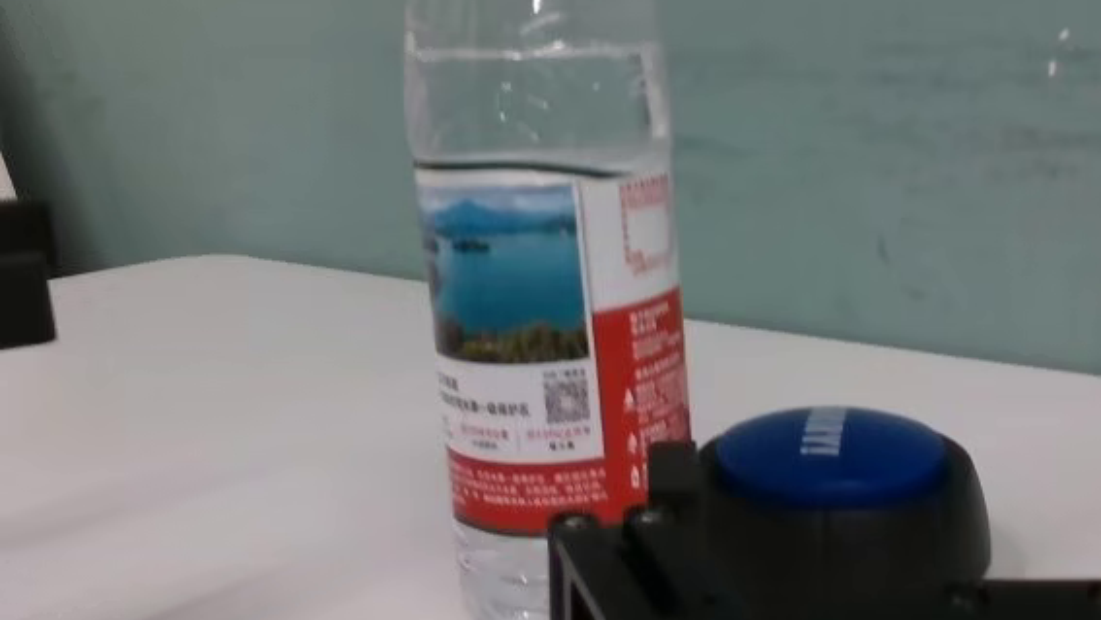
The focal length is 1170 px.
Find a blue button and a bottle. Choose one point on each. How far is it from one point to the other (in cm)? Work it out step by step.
Blue button: at (826, 455), depth ≈ 31.8 cm
Bottle: at (536, 105), depth ≈ 26.1 cm
Gap in the image plane ≈ 11.2 cm
Depth gap = 31.8 - 26.1 = 5.7 cm
Distance = sqrt(gap in the image plane^2 + depth gap^2) = sqrt(11.2^2 + 5.7^2) = 12.6 cm
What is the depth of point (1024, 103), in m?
0.50
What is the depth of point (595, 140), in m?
0.27
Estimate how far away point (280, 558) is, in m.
0.37
